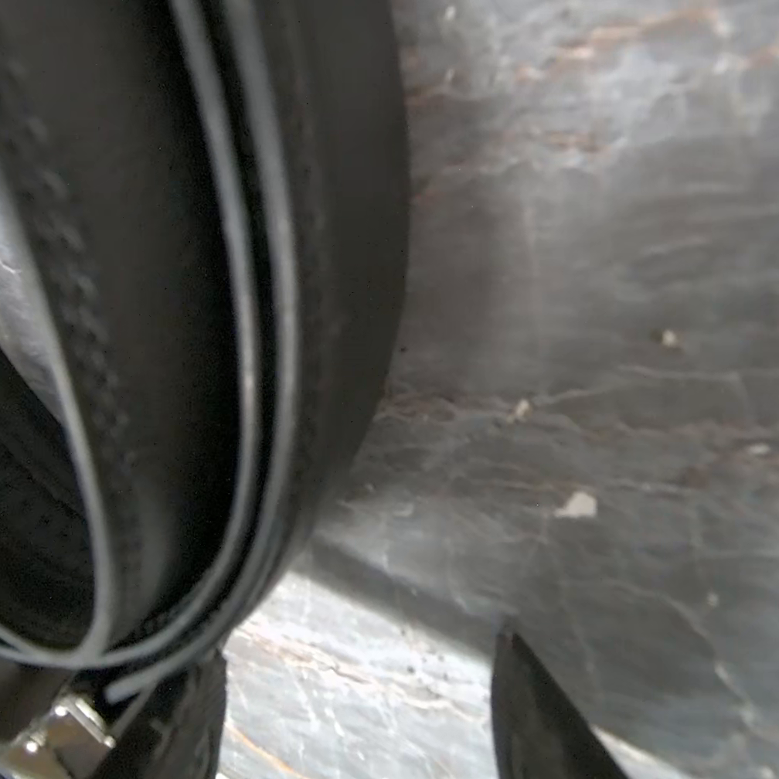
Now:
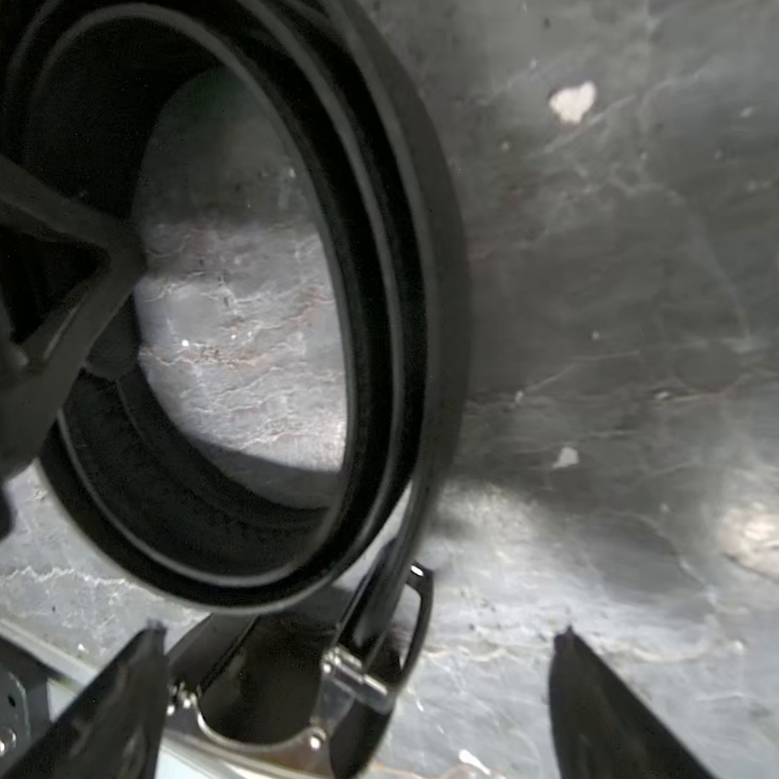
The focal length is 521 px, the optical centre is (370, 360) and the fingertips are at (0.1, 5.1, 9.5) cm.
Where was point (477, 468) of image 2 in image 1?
[443, 493]
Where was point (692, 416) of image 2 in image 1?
out of view
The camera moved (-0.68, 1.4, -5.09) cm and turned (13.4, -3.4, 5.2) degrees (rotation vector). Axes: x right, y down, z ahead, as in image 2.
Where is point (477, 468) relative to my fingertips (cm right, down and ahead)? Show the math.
Same point in image 1: (443, 493)
Lens distortion: small
Without the rotation = (443, 493) rotated by (-13.4, 3.4, -5.2) degrees = (502, 626)
Parallax in y = 626 - 468 = 158 px
Pixels from centre = 626 - 360 = 266 px
Depth = (focal length * move down - pixels from centre * move ahead) / parallax = (521 * 1.4 - 266 * (-5.09)) / 158 = (729.4 - (-1353.94)) / 158 = 2083.34 / 158 = 13.2 cm
Right of the camera = (x - centre x) * depth / focal length = (477 - 370) * 13.2 / 521 = 2.7 cm
Down from the camera = (y - centre y) * depth / focal length = (468 - 360) * 13.2 / 521 = 2.7 cm
Offset = (right, down, depth) - fingertips = (2.7, 2.7, 13.2) - (0.1, 5.1, 9.5) = (2.6, -2.4, 3.7) cm
Would closing now pinch that exact spot? no
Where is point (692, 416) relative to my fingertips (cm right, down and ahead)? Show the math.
Same point in image 1: out of view, so can't triangulate
Depth by eye: about 11.0 cm
Right of the camera = (x - centre x) * depth / focal length = (692 - 370) * 11.0 / 521 = 6.8 cm
Down from the camera = (y - centre y) * depth / focal length = (416 - 360) * 11.0 / 521 = 1.2 cm
Offset = (right, down, depth) - fingertips = (6.8, 1.2, 11.0) - (0.1, 5.1, 9.5) = (6.7, -3.9, 1.5) cm
Would closing now pinch that exact spot? no
